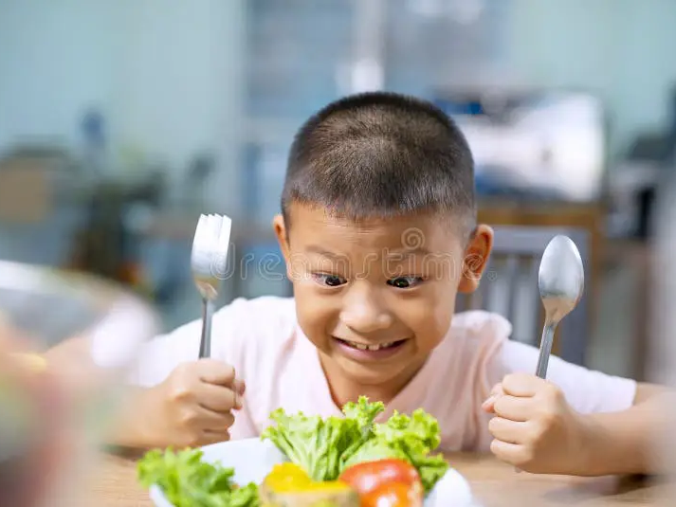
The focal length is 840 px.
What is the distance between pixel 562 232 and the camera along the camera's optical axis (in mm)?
1111

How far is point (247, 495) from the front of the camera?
1.86 feet

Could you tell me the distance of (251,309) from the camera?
1.13 m

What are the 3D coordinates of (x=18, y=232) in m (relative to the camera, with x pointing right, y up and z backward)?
(-1.33, 0.09, -3.55)

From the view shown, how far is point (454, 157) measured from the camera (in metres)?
0.97

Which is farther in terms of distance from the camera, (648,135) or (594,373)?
(648,135)

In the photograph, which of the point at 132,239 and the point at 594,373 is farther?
the point at 132,239

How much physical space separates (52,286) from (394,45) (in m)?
3.82

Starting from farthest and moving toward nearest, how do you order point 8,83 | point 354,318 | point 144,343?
point 8,83, point 354,318, point 144,343

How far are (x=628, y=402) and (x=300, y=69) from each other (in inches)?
130

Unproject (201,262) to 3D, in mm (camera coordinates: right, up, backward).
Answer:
(-131, -8, -815)

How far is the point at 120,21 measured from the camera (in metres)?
4.01

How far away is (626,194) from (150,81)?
2.27 metres

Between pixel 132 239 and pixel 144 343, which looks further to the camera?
pixel 132 239

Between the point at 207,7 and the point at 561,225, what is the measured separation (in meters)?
2.13

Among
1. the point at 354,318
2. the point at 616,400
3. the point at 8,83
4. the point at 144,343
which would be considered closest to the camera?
the point at 144,343

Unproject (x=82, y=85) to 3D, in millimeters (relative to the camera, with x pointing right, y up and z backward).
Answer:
(-1183, 779, -3937)

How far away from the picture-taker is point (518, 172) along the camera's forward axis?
3.72 m

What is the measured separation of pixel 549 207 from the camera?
3.44 m

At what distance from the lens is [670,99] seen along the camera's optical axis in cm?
394

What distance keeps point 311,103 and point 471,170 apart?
3.17 meters

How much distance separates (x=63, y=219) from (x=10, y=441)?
3.44 meters

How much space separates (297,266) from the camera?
91 cm
